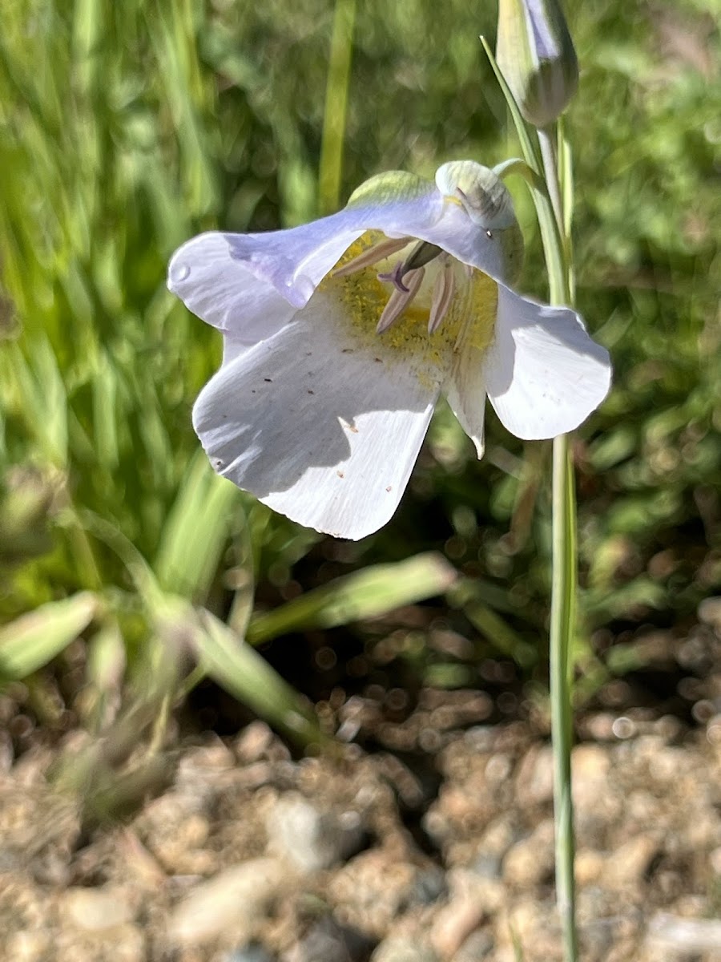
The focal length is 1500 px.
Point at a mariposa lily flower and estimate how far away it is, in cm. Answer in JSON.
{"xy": [376, 345], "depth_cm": 18.5}
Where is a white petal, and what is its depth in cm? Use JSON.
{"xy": [320, 420], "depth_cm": 18.1}
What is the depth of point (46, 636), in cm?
28.6
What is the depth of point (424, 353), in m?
0.18
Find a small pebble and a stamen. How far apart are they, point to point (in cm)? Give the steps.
Small pebble: pixel (229, 903), depth: about 26.8 cm
Stamen: pixel (372, 256), depth: about 18.0 cm
Offset in the image plane: about 10.5 cm
Depth offset = 26.8 - 18.0 = 8.8 cm
Distance = sqrt(offset in the image plane^2 + depth offset^2) = sqrt(10.5^2 + 8.8^2) = 13.7 cm
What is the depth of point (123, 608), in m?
0.30
